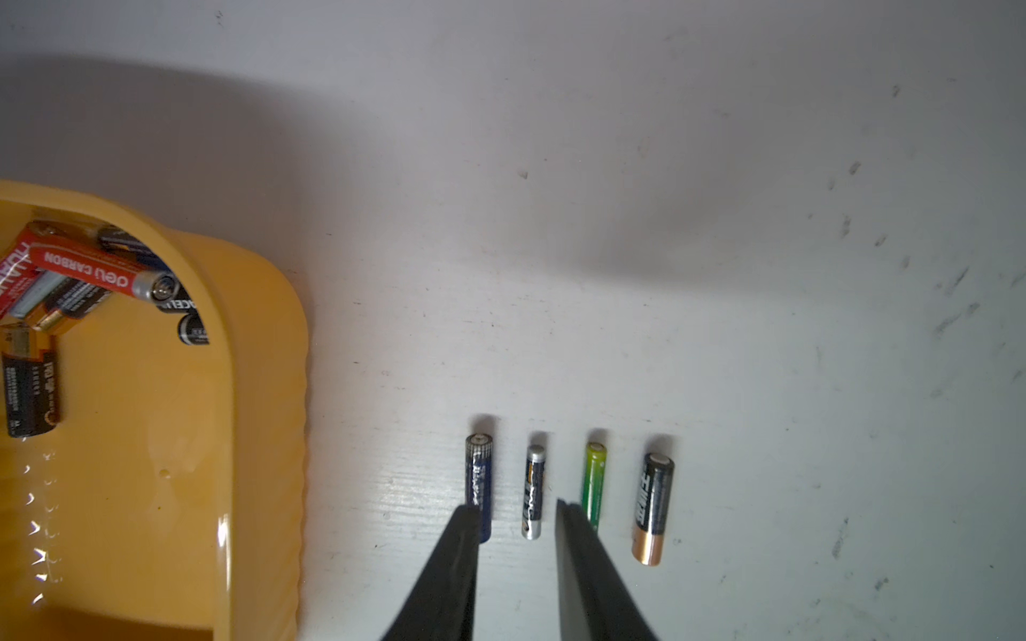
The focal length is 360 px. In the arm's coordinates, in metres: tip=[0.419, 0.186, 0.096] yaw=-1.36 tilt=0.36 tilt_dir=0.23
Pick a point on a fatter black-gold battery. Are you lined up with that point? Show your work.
Fatter black-gold battery: at (657, 470)
Where the gripper would land: (515, 411)
Gap right in the image ~ 0.067 m
Gap up in the image ~ -0.022 m
Image right, in the arm's axes = (cos(yaw), sin(yaw)) = (cos(-1.36), sin(-1.36)) = (0.209, -0.978)
Image up, in the arm's axes = (-sin(yaw), cos(yaw)) = (0.978, 0.209)
Move = gap right * image right + gap up * image up = 0.067 * (0.209, -0.978) + (-0.022) * (0.978, 0.209) = (-0.008, -0.070) m
Target = tip + move = (0.419, 0.186) + (-0.008, -0.070) = (0.411, 0.116) m
Length of the move = sqrt((-0.008)**2 + (-0.070)**2) = 0.070 m
Lined up (within 0.02 m)? 0.070 >= 0.02, so no
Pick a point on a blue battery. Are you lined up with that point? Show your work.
Blue battery: at (479, 442)
Where the gripper would land: (515, 411)
Gap right in the image ~ -0.017 m
Gap up in the image ~ -0.011 m
Image right, in the arm's axes = (cos(yaw), sin(yaw)) = (cos(-1.36), sin(-1.36)) = (0.209, -0.978)
Image up, in the arm's axes = (-sin(yaw), cos(yaw)) = (0.978, 0.209)
Move = gap right * image right + gap up * image up = -0.017 * (0.209, -0.978) + (-0.011) * (0.978, 0.209) = (-0.014, 0.014) m
Target = tip + move = (0.419, 0.186) + (-0.014, 0.014) = (0.405, 0.200) m
Length of the move = sqrt((-0.014)**2 + 0.014**2) = 0.01980 m
Lined up (within 0.02 m)? 0.01980 < 0.02, so yes
